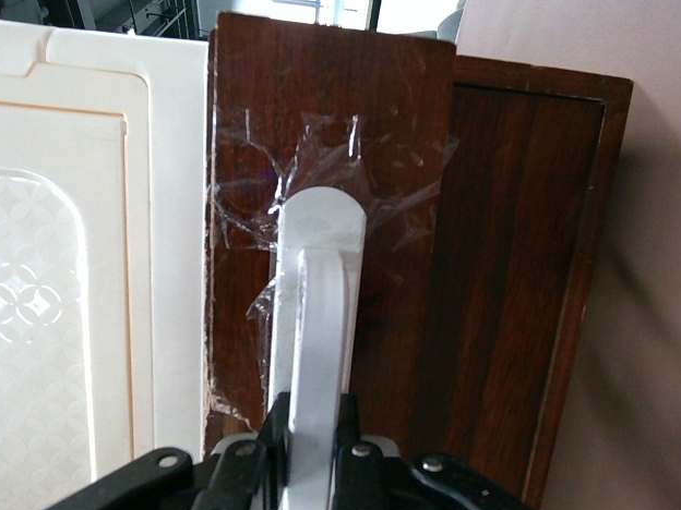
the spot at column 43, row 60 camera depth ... 19.6 centimetres
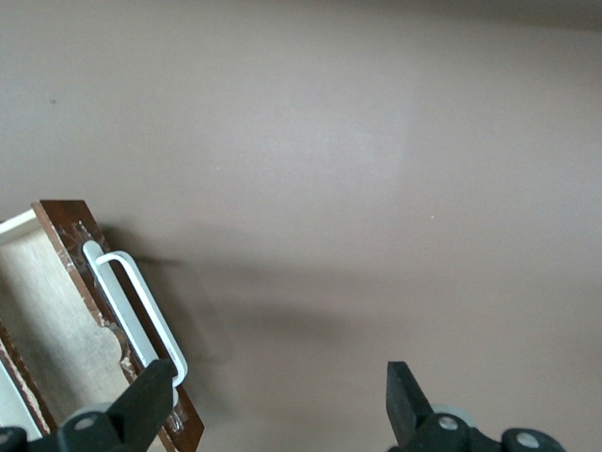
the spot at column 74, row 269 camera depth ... 33.4 centimetres
